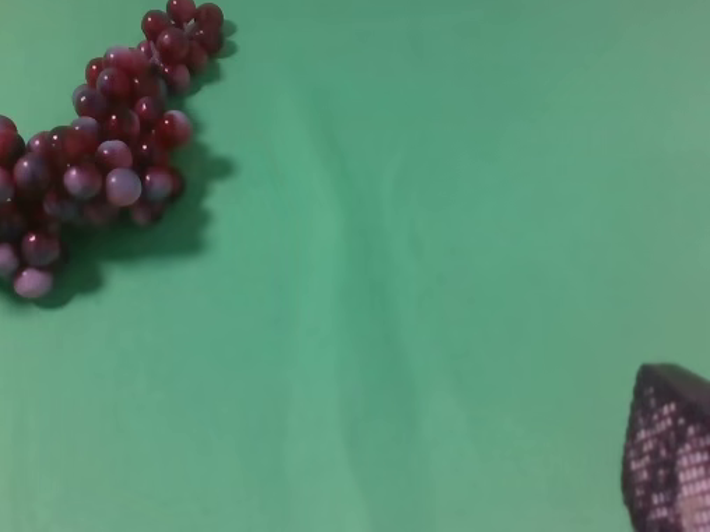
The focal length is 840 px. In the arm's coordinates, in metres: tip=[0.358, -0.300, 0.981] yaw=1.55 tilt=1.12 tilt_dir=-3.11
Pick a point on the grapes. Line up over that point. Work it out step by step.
Grapes: pixel (74, 162)
Spot straight below the gripper: below the picture
Error right in the picture: about -0.113 m
Error up in the picture: about 0.230 m
Picture right, in the arm's axes = (cos(yaw), sin(yaw)) = (cos(1.55), sin(1.55)) = (0.021, 1.000)
Picture up, in the arm's axes = (-sin(yaw), cos(yaw)) = (-1.000, 0.021)
Move = error right * picture right + error up * picture up = -0.113 * (0.021, 1.000) + 0.230 * (-1.000, 0.021) = (-0.232, -0.108) m
New position = tip + move = (0.358, -0.300) + (-0.232, -0.108) = (0.126, -0.408) m
Distance to move = sqrt((-0.232)^2 + (-0.108)^2) = 0.256 m
Already lined up (within 0.02 m)? 0.256 >= 0.02, so no
